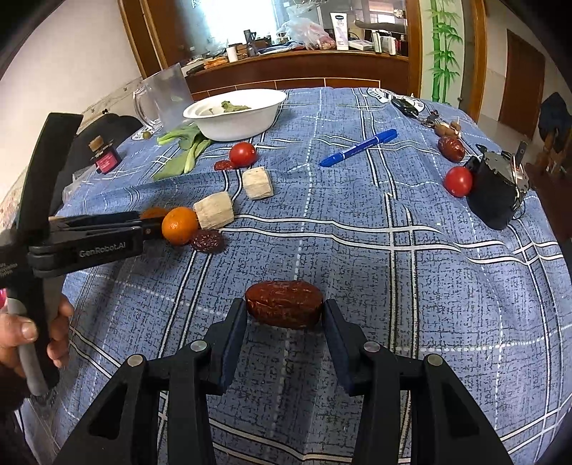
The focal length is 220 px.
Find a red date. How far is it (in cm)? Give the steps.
Position in the image: (284, 308)
Edges: (284, 280), (284, 327)
Size in pixels = 327 - 280 = 47 px
True size ≈ 2.6 cm
Depth = focal length · true size / size in pixels = 220 · 2.6 / 47 = 12.2 cm
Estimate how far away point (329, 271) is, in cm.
14.4
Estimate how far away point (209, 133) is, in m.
0.266
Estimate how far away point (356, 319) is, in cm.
12.2
